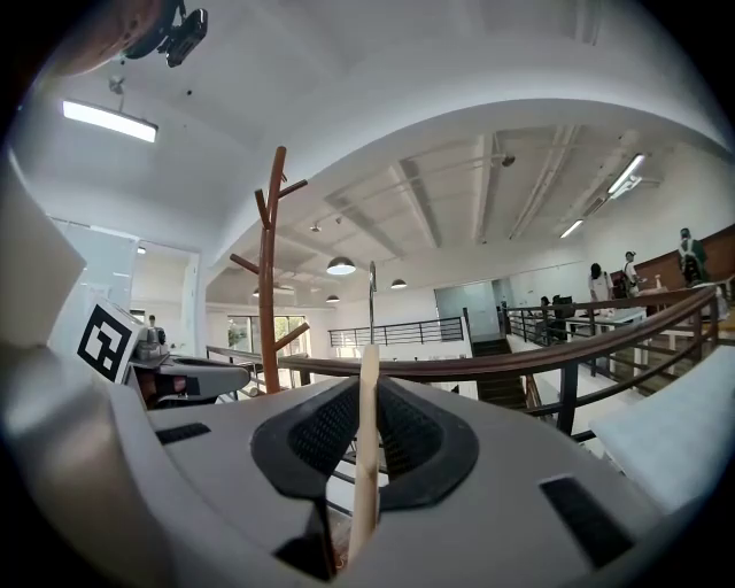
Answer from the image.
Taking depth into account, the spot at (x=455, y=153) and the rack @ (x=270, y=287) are 3.4 m apart.
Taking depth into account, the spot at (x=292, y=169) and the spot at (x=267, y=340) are 1.5 m apart.
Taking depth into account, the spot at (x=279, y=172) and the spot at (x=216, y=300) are 5.6 m apart.
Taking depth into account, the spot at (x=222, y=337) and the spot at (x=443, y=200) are 6.9 m apart.
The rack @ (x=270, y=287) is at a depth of 0.4 m.
